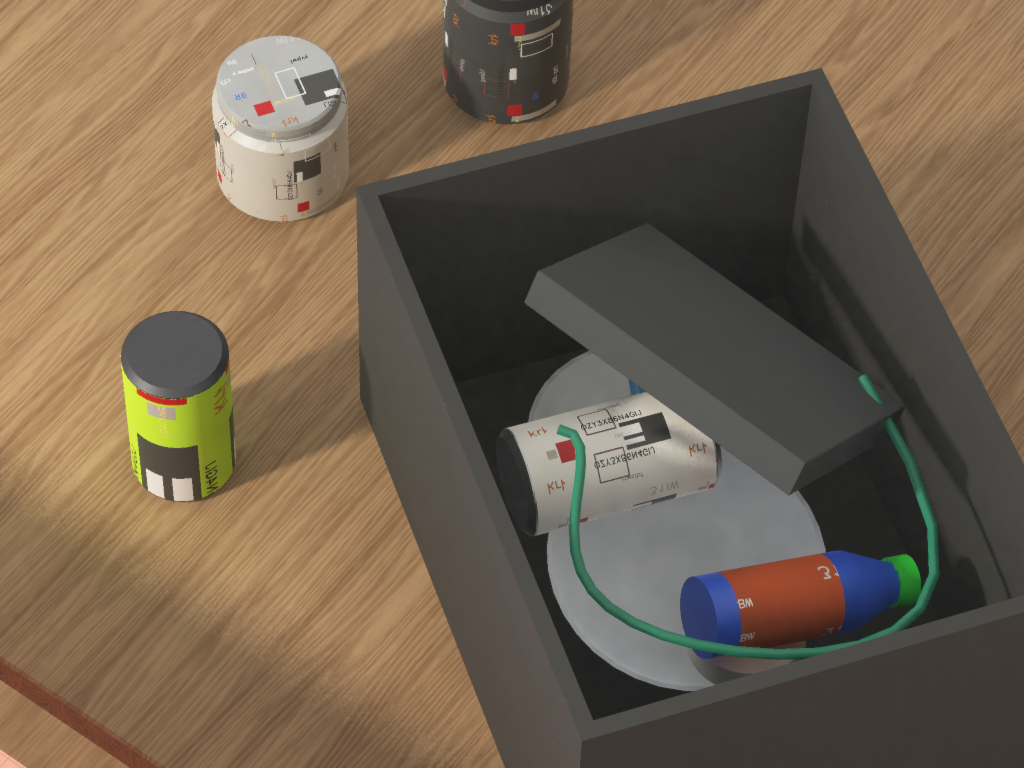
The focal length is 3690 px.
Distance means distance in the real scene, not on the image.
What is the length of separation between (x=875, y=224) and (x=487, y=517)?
317 mm

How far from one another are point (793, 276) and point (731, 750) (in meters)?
0.445

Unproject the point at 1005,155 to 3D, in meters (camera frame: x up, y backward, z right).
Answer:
(0.156, -2.514, 0.336)

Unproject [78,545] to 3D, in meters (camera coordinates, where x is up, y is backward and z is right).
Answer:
(-0.101, -2.316, -0.272)

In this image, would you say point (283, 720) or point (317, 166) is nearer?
point (283, 720)

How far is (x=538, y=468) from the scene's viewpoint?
2155 millimetres

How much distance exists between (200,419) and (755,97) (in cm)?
39.3

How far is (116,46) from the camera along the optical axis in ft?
8.373

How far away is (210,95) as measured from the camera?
2529 mm

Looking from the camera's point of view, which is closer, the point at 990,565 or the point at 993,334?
the point at 990,565

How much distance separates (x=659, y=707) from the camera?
2004 mm

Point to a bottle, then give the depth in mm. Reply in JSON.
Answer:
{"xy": [795, 599], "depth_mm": 2132}

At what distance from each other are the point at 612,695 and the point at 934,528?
0.240 m

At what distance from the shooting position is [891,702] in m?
2.078

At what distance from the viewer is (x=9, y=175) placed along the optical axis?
2.485 metres

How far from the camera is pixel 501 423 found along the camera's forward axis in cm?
237.3

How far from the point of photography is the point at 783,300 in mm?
2435
